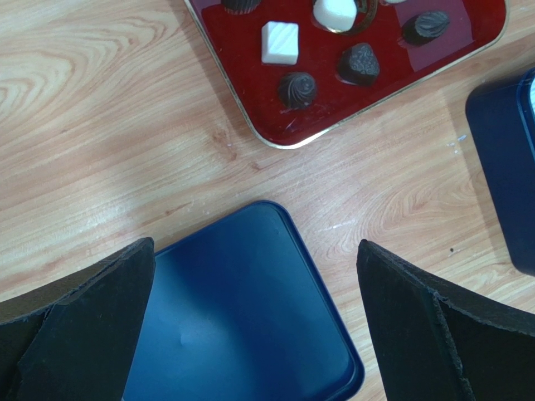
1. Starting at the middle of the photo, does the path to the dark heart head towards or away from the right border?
Towards
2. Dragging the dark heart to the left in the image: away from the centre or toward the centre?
Toward the centre
